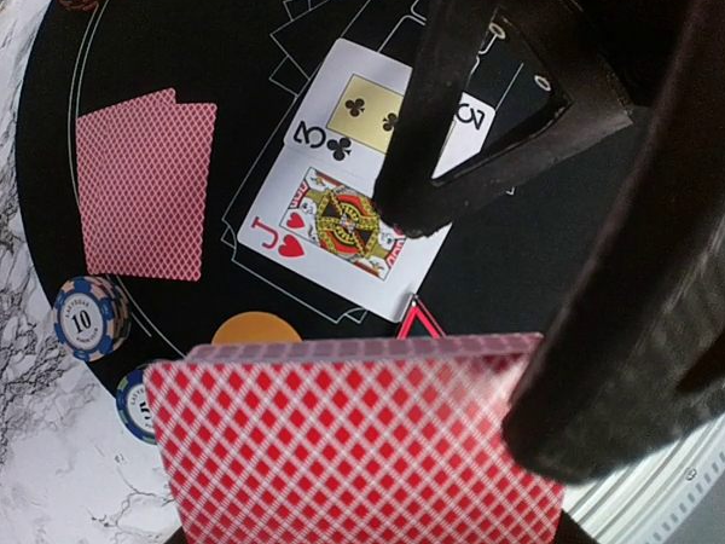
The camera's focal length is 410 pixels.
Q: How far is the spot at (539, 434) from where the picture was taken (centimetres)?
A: 3.0 cm
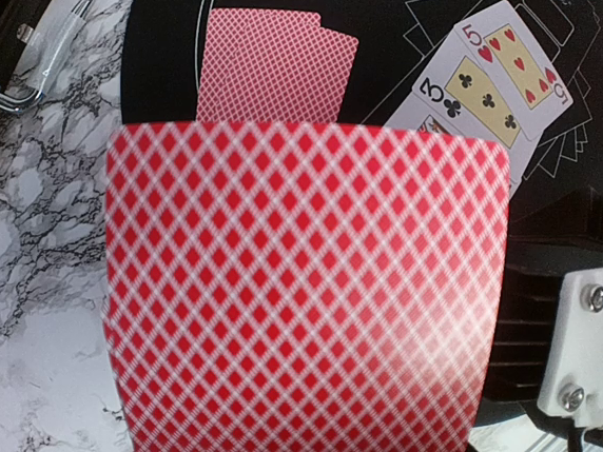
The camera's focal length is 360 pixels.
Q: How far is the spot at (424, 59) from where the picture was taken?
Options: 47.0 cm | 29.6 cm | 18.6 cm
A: 18.6 cm
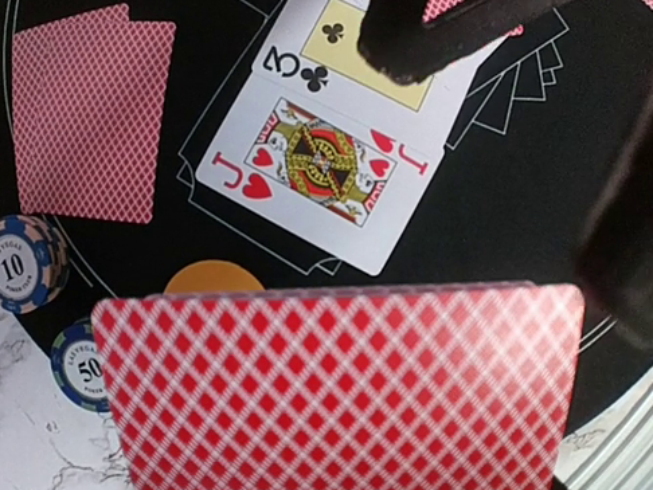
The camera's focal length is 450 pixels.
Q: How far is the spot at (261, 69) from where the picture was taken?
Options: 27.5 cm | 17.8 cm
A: 17.8 cm
